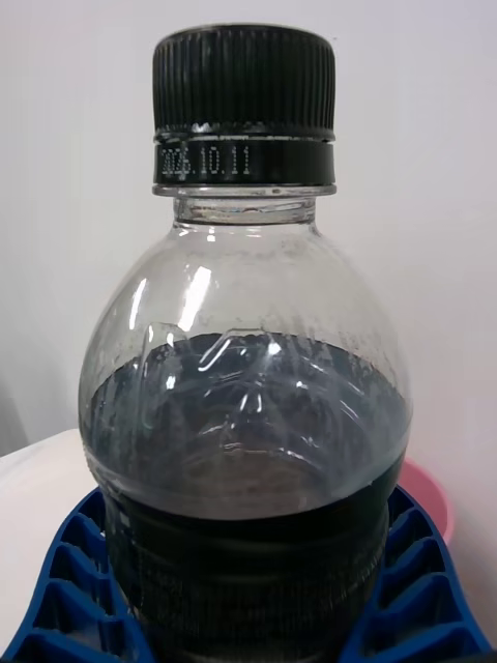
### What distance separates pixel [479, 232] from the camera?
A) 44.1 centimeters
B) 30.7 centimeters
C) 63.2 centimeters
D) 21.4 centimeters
B)

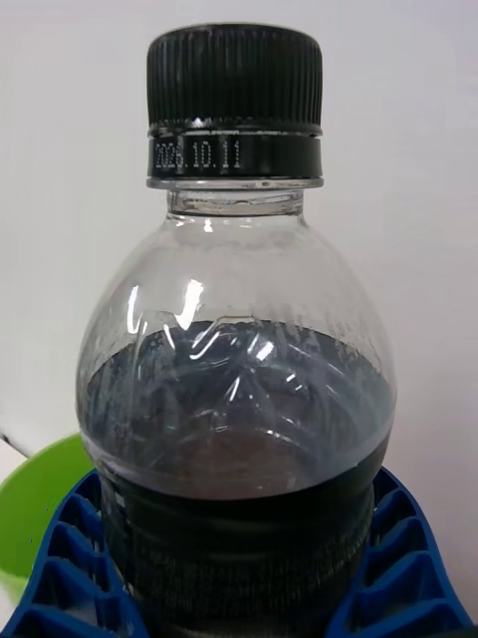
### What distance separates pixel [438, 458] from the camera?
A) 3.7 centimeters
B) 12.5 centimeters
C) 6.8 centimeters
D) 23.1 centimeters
D)

